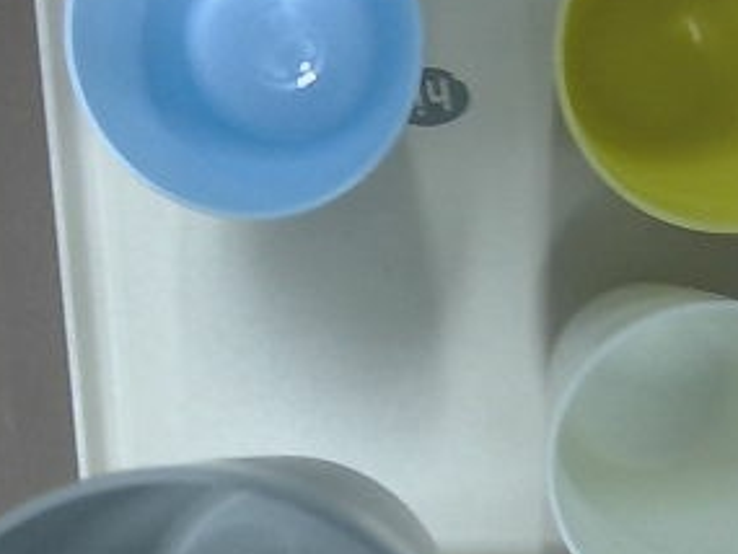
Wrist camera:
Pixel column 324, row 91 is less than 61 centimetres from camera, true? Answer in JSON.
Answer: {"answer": true}
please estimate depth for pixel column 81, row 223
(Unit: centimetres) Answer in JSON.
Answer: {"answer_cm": 34.4}
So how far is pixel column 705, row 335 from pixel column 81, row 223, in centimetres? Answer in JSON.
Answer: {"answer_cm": 17.8}
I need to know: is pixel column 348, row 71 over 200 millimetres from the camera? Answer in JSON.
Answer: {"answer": true}
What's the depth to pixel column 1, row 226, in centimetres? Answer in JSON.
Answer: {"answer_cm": 34.8}
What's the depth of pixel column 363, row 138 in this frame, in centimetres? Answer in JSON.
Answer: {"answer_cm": 27.7}
